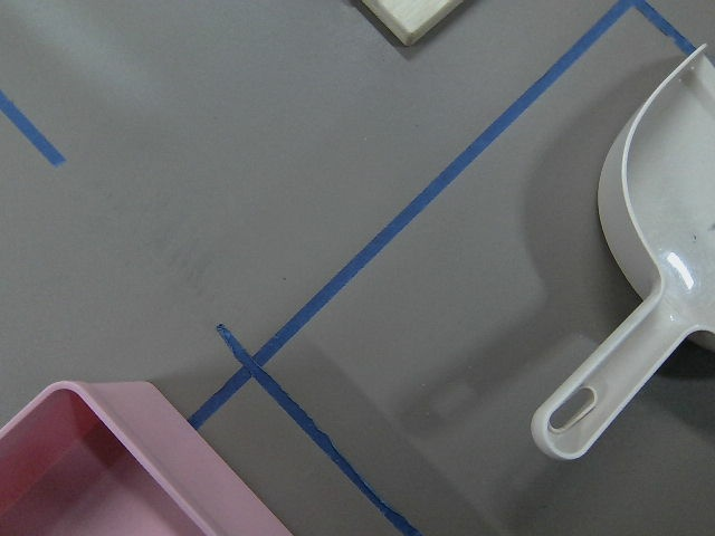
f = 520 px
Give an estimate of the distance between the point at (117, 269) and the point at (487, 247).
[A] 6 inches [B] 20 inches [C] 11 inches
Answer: C
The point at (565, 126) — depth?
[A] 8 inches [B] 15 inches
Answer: B
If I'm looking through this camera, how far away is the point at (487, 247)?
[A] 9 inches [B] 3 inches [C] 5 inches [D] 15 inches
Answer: D
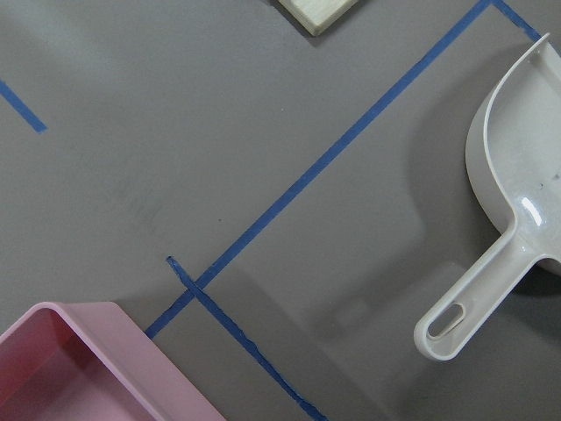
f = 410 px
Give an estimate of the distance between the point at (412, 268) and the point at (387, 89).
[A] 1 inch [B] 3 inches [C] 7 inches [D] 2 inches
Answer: C
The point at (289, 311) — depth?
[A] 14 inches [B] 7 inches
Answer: A
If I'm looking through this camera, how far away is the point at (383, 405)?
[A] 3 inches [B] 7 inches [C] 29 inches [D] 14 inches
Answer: D
